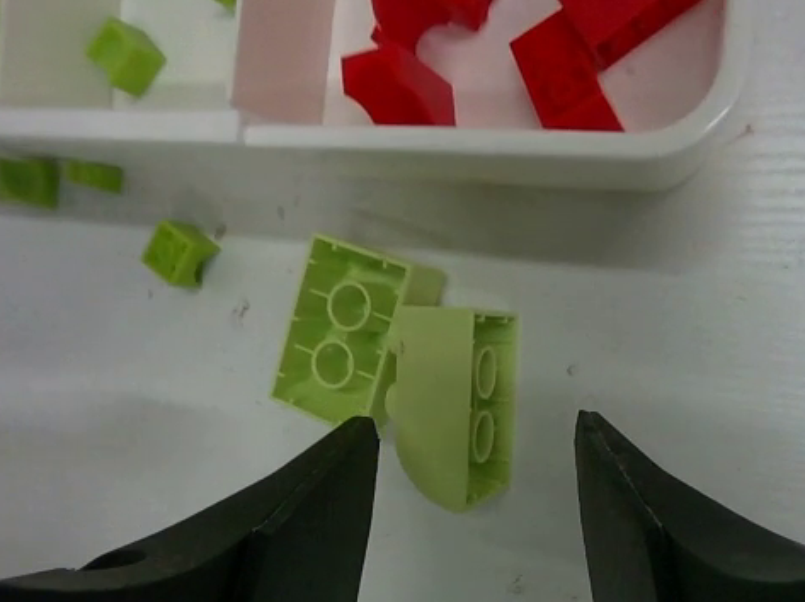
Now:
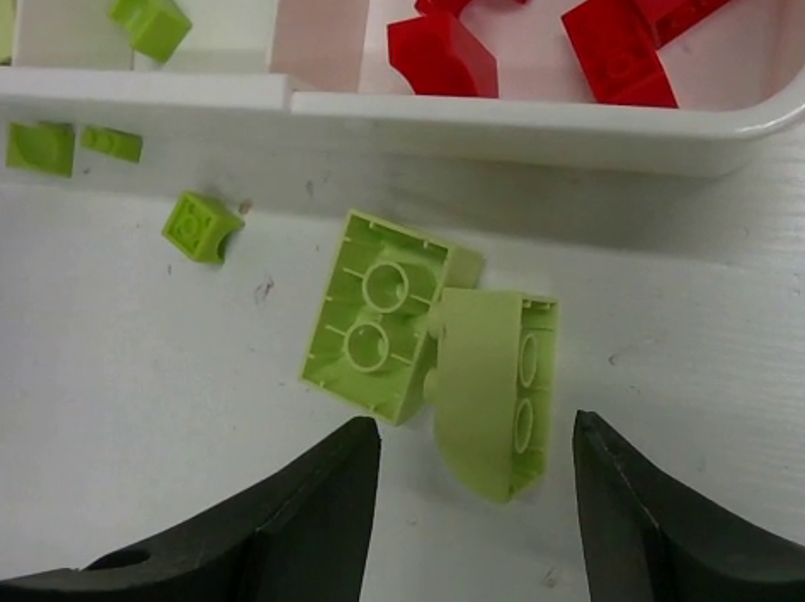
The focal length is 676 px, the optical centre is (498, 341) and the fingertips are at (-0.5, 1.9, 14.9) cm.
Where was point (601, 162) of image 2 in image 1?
[549, 182]
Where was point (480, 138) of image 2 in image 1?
[431, 164]
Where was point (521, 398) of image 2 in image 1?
[479, 410]
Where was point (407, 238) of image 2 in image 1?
[368, 259]
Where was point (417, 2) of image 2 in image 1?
[373, 34]
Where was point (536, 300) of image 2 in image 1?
[492, 315]
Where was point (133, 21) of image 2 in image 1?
[109, 59]
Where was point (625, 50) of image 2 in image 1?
[567, 74]
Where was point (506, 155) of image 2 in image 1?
[461, 178]
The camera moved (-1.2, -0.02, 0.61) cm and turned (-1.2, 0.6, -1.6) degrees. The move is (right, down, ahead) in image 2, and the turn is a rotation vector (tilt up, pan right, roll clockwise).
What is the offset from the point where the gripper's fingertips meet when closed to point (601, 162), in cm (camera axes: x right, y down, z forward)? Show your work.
Match in image 1: (549, 182)
Lens distortion: small
Corrected for the turn = (549, 182) rotated by (1.2, -0.6, 1.6) degrees = (547, 169)
Disparity in x = 547 - 601 = -54 px
Pixels from centre = 547 - 498 = 49 px
Depth = (focal length × move right - pixels from centre × move ahead) / disparity = (676 × (-1.2) - 49 × 0.61) / (-54) = (-811.2 - 29.89) / (-54) = -841.09 / (-54) = 15.6 cm
Right of the camera = (x - centre x) × depth / focal length = (601 - 498) × 15.6 / 676 = 2.4 cm
Down from the camera = (y - centre y) × depth / focal length = (162 - 341) × 15.6 / 676 = -4.1 cm
Offset = (right, down, depth) - fingertips = (2.4, -4.1, 15.6) - (-0.5, 1.9, 14.9) = (2.9, -6.0, 0.7) cm
Is that point where the fingertips would close? no
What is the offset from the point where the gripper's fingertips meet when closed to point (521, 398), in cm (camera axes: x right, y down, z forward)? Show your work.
Match in image 1: (479, 410)
Lens distortion: small
Corrected for the turn = (479, 410) rotated by (1.2, -0.6, 1.6) degrees = (470, 395)
Disparity in x = 470 - 521 = -51 px
Pixels from centre = 470 - 498 = -28 px
Depth = (focal length × move right - pixels from centre × move ahead) / disparity = (676 × (-1.2) - (-28) × 0.61) / (-51) = (-811.2 - (-17.08)) / (-51) = -794.12 / (-51) = 15.6 cm
Right of the camera = (x - centre x) × depth / focal length = (521 - 498) × 15.6 / 676 = 0.5 cm
Down from the camera = (y - centre y) × depth / focal length = (398 - 341) × 15.6 / 676 = 1.3 cm
Offset = (right, down, depth) - fingertips = (0.5, 1.3, 15.6) - (-0.5, 1.9, 14.9) = (1.0, -0.6, 0.7) cm
Is that point where the fingertips would close? maybe
